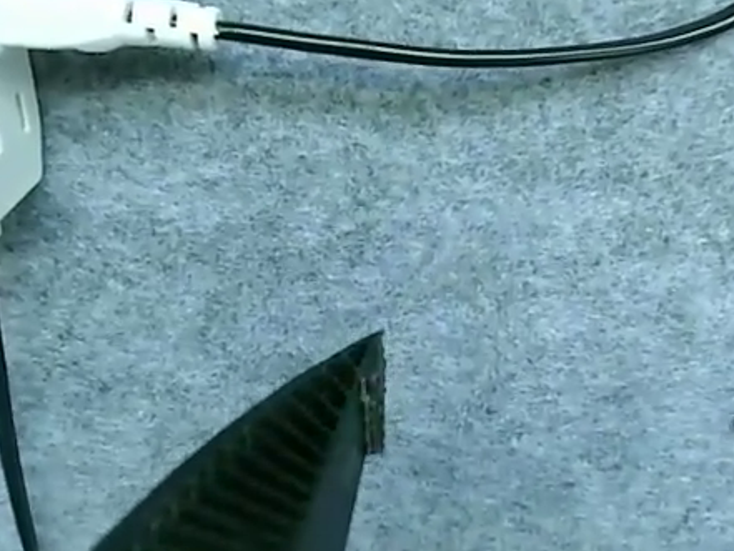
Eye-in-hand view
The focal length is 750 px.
**Question:** How far does the point at (153, 350) lie from the point of view of this shot, in centimeters? No need to be exact.
**Answer:** 19 centimeters

**Question:** How far does the point at (9, 310) lie from the point of view of this shot, in centimeters? No need to be exact.
**Answer:** 19 centimeters

**Question:** How far does the point at (601, 285) lie from the point of view of this shot, in centimeters? No need to be exact.
**Answer:** 18 centimeters

**Question:** How far does the point at (515, 242) lie from the point of view of this shot, in centimeters? No need to be exact.
**Answer:** 17 centimeters

